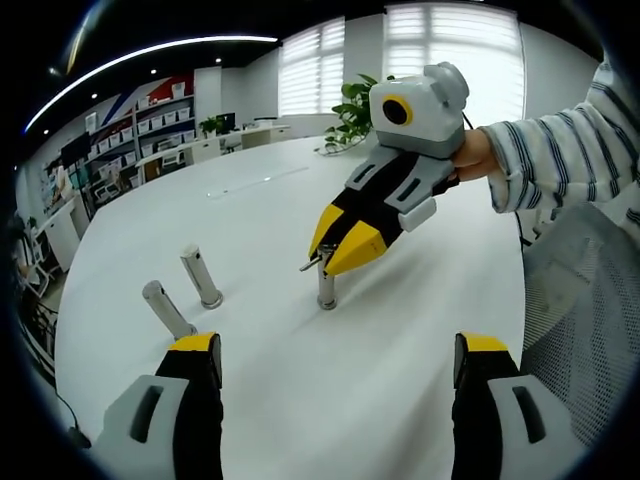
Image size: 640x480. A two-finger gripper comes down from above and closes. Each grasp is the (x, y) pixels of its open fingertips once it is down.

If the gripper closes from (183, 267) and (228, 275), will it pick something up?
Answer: Yes

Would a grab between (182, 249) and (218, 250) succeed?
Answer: No

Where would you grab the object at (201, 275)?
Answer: [[182, 286], [218, 267]]

